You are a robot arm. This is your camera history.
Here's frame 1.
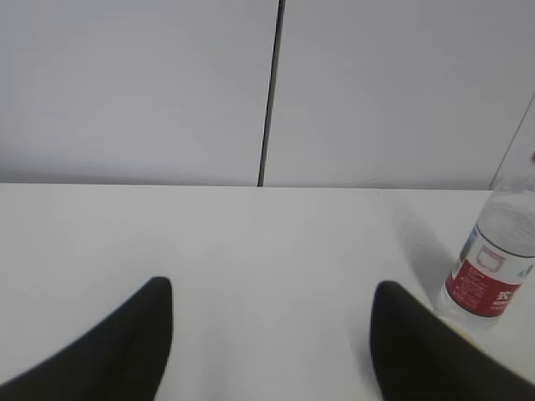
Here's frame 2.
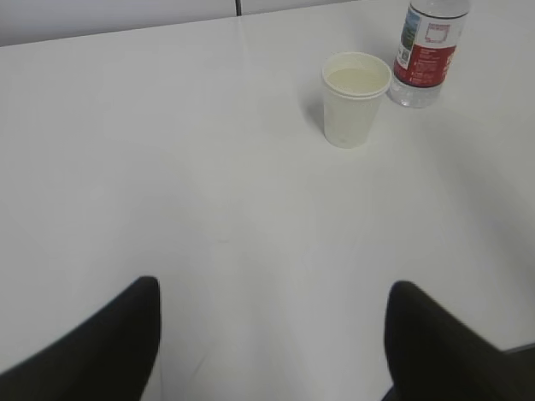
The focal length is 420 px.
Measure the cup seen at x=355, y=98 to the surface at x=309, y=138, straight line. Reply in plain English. Around 89 millimetres, point to point.
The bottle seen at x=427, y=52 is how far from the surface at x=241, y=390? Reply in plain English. About 395 millimetres, straight-line.
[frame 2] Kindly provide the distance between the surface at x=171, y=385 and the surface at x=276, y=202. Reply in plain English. It comes to 192 millimetres.
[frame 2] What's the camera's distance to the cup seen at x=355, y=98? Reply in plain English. That's 413 millimetres.
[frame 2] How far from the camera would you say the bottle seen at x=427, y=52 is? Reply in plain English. 469 millimetres, roughly.
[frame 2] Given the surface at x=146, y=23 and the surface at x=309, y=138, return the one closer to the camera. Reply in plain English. It looks like the surface at x=309, y=138 is nearer.
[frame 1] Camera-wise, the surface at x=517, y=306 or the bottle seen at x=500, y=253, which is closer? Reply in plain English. That would be the bottle seen at x=500, y=253.
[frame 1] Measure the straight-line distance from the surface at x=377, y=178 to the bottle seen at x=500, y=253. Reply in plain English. I'd say 288 millimetres.
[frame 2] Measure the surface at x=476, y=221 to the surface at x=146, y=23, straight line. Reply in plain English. Somewhere around 565 millimetres.
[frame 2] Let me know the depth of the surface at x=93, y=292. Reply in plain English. Looks like 375 millimetres.
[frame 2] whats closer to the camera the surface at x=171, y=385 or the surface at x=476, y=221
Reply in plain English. That's the surface at x=171, y=385.
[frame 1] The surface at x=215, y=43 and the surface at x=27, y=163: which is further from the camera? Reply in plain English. The surface at x=27, y=163 lies farther out.
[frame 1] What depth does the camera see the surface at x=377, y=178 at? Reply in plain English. Its depth is about 663 millimetres.
